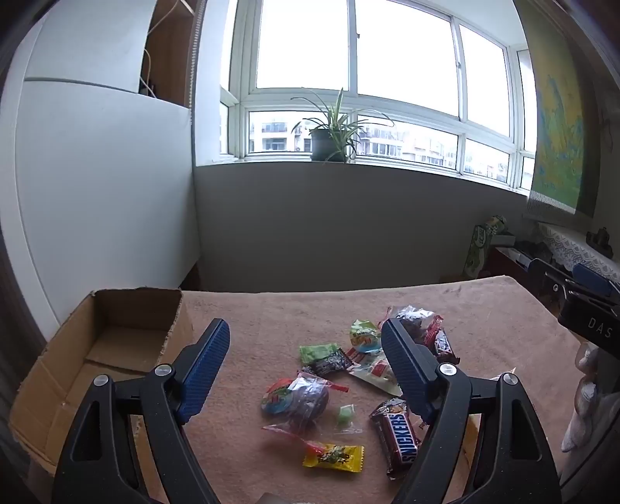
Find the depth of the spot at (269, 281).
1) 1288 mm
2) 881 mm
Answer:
2) 881 mm
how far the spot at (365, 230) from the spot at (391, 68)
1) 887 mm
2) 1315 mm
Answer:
2) 1315 mm
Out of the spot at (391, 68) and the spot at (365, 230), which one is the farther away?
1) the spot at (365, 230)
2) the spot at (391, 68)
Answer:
2) the spot at (391, 68)
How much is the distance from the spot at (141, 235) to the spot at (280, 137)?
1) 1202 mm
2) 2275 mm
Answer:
1) 1202 mm
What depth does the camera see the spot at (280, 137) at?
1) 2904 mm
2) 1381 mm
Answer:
2) 1381 mm
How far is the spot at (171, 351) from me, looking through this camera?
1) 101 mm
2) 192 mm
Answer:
2) 192 mm
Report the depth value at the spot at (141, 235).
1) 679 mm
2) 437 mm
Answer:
2) 437 mm
